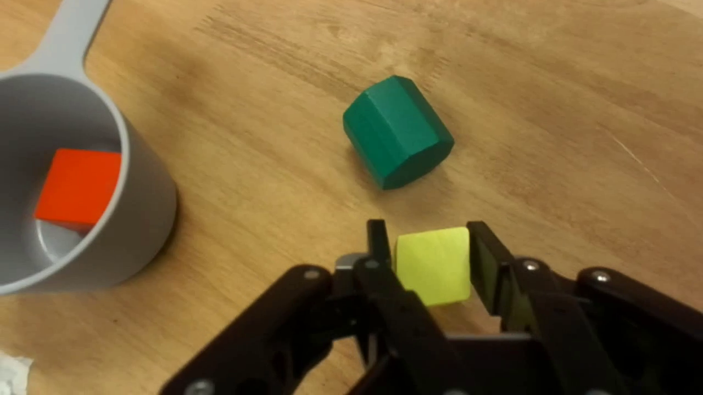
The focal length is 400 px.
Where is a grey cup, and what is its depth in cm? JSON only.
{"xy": [151, 219], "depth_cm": 16.8}
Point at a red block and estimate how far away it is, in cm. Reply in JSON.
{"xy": [79, 184], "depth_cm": 17.1}
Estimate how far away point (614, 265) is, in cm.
18.6
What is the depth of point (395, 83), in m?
0.175
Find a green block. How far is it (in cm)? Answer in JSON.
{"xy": [395, 131], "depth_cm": 16.8}
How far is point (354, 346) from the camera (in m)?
0.179
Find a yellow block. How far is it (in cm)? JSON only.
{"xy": [433, 266], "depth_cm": 15.4}
